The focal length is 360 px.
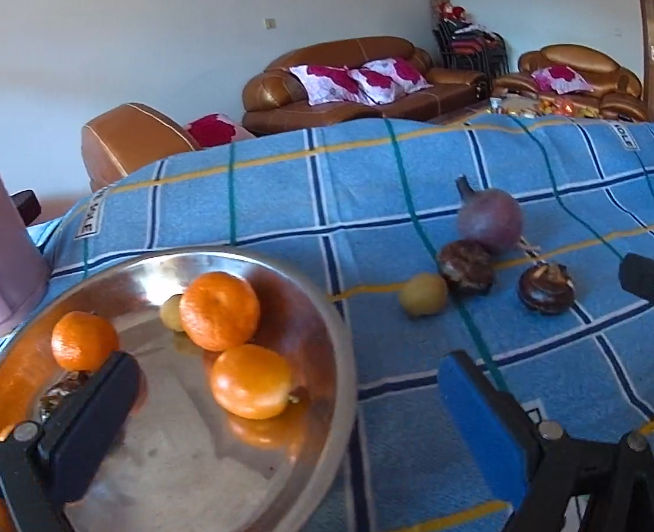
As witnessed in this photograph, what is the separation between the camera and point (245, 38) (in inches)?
88.69

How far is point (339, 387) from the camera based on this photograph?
0.144m

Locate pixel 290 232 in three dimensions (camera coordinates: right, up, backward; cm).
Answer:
(-3.1, 2.8, -30.2)

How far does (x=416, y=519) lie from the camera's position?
116mm

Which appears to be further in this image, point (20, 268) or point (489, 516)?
point (20, 268)

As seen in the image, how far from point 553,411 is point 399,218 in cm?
20.3

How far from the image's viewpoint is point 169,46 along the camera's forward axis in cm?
192.1

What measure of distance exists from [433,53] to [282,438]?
449.3 centimetres

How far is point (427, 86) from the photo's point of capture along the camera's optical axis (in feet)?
8.886

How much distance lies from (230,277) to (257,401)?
7.9 centimetres

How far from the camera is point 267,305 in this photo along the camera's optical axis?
0.219 meters

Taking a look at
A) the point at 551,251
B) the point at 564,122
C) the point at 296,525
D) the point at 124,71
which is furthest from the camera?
the point at 124,71

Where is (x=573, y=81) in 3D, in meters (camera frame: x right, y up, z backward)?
(2.227, 1.554, -2.298)

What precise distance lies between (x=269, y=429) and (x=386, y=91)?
2572 millimetres

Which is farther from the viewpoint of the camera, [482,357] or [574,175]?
[574,175]

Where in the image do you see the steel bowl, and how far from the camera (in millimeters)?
(333, 321), 174 millimeters

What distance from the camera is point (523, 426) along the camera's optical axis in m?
0.070

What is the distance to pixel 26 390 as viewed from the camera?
0.552 ft
